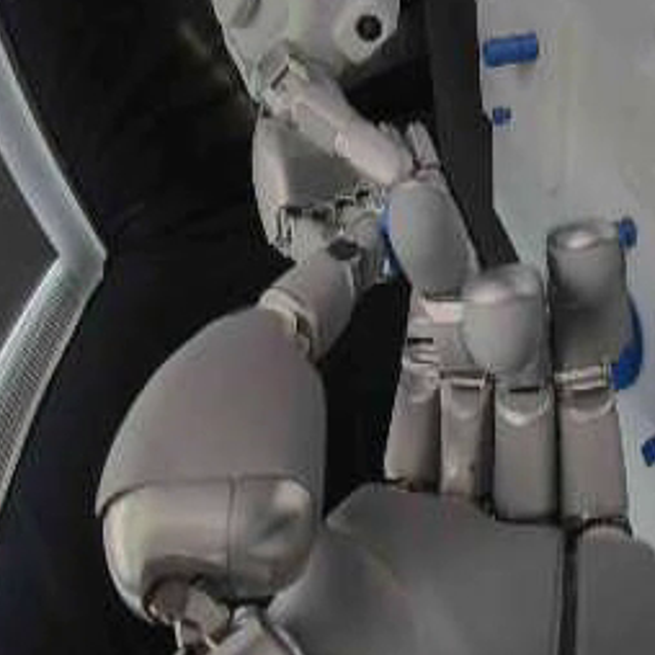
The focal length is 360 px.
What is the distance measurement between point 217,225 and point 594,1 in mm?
1452

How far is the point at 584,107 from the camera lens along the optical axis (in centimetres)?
15.1

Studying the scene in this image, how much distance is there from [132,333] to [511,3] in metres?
1.352

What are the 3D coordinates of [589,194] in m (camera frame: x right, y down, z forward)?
(0.166, -0.066, 0.172)

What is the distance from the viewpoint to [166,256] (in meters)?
1.431

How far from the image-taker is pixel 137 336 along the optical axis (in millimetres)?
1186

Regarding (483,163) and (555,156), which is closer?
(555,156)

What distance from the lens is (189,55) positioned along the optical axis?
0.950m

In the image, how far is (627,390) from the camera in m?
0.163

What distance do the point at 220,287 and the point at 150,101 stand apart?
61.0cm

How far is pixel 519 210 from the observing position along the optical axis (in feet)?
1.018

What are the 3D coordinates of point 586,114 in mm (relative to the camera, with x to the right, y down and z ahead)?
(153, -101, 151)

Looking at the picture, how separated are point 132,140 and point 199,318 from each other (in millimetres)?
675

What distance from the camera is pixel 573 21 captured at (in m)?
0.134

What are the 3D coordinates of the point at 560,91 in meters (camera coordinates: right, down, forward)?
(0.145, -0.119, 0.164)

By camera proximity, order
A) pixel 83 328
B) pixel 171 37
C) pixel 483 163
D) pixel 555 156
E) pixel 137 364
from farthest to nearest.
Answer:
pixel 83 328 → pixel 137 364 → pixel 171 37 → pixel 483 163 → pixel 555 156

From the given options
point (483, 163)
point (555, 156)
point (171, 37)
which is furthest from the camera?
point (171, 37)

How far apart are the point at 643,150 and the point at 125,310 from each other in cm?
155.5

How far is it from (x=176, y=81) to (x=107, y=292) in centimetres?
86.4

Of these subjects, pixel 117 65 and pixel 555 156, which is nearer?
pixel 555 156

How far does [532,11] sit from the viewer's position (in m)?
0.165

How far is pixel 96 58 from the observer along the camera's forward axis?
96.2 cm
